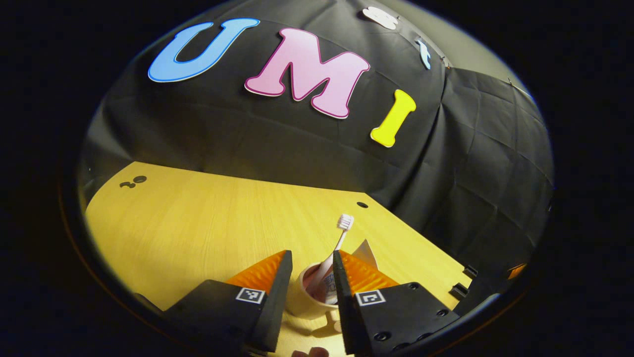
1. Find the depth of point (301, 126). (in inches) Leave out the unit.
18.7
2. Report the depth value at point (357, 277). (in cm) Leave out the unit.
9.3
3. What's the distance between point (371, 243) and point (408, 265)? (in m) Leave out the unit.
0.133
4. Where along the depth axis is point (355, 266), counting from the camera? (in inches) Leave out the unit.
4.4
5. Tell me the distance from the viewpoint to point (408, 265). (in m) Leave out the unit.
0.316
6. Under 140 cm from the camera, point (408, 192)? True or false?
True.
